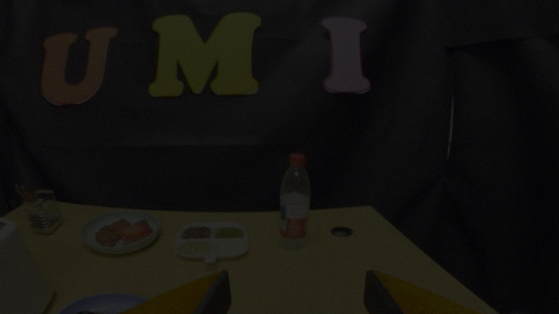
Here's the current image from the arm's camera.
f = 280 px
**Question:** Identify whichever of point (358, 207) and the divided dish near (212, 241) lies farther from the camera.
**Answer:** point (358, 207)

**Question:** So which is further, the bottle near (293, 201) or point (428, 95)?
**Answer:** point (428, 95)

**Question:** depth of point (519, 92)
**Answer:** about 545 mm

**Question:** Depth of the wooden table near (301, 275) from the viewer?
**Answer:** about 475 mm

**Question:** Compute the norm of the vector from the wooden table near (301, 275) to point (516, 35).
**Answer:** about 929 mm

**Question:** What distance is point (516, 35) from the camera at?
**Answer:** about 501 mm

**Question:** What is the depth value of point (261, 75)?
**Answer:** about 845 mm

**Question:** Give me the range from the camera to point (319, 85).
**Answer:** about 865 mm

